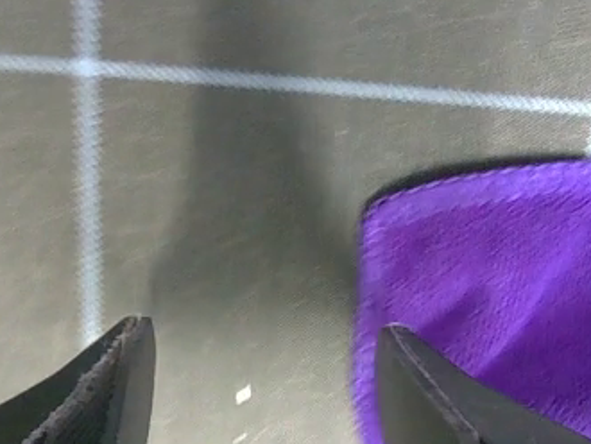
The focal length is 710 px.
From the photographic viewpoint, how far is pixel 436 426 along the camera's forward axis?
0.097 metres

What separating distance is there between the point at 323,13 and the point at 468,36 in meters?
0.029

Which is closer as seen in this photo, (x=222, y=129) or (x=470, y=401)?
(x=470, y=401)

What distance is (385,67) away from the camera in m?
0.140

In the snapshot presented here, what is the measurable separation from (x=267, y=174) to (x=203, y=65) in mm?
25

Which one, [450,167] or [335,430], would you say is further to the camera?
[335,430]

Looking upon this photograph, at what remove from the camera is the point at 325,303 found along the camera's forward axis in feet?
0.518

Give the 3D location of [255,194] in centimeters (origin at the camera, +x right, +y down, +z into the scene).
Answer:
(-0.8, -0.6, 14.7)

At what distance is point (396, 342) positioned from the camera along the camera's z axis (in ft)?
0.420

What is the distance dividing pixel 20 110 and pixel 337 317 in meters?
0.080

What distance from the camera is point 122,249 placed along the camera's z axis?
0.150 meters

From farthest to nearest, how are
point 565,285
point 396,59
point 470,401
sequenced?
point 565,285 > point 396,59 > point 470,401

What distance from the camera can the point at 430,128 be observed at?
145mm

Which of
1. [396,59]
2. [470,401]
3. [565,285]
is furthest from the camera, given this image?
[565,285]

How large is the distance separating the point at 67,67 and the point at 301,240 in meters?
0.059

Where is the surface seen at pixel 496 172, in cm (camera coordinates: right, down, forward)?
(4.2, -1.0, 14.9)

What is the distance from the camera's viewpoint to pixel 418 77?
0.463ft

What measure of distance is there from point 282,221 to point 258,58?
0.034m

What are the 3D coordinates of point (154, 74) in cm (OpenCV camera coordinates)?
(-2.7, -2.9, 13.7)

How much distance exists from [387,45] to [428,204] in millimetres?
35

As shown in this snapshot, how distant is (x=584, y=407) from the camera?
166 mm

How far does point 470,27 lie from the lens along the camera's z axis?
5.44 inches
